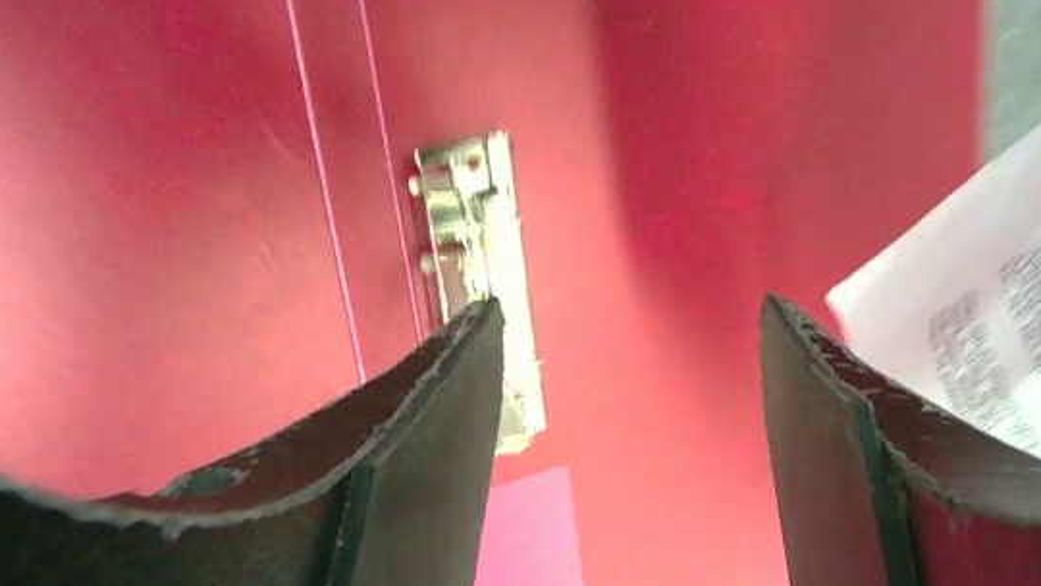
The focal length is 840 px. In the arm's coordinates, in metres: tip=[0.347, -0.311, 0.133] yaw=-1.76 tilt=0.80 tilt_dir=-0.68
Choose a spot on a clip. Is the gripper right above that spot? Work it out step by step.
Clip: pixel (475, 259)
Going straight down, the gripper lands at: (461, 206)
Offset right in the picture ≈ 0.004 m
Offset up in the picture ≈ -0.017 m
Picture right, in the arm's axes = (cos(yaw), sin(yaw)) = (cos(-1.76), sin(-1.76)) = (-0.188, -0.982)
Picture up, in the arm's axes = (-sin(yaw), cos(yaw)) = (0.982, -0.188)
Move = offset right × picture right + offset up × picture up = 0.004 × (-0.188, -0.982) + (-0.017) × (0.982, -0.188) = (-0.017, -0.001) m
Goal = tip + move = (0.347, -0.311) + (-0.017, -0.001) = (0.330, -0.312) m
Distance to move = √((-0.017)² + (-0.001)²) = 0.017 m
Lined up (within 0.02 m)? 0.017 < 0.02, so yes
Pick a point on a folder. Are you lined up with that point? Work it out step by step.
Folder: pixel (101, 133)
Going straight down, the gripper lands at: (461, 206)
Offset right in the picture ≈ -0.092 m
Offset up in the picture ≈ 0.026 m
Picture right, in the arm's axes = (cos(yaw), sin(yaw)) = (cos(-1.76), sin(-1.76)) = (-0.188, -0.982)
Picture up, in the arm's axes = (-sin(yaw), cos(yaw)) = (0.982, -0.188)
Move = offset right × picture right + offset up × picture up = -0.092 × (-0.188, -0.982) + 0.026 × (0.982, -0.188) = (0.043, 0.085) m
Goal = tip + move = (0.347, -0.311) + (0.043, 0.085) = (0.390, -0.226) m
Distance to move = √(0.043² + 0.085²) = 0.095 m
Lined up (within 0.02 m)? 0.095 ≥ 0.02, so no
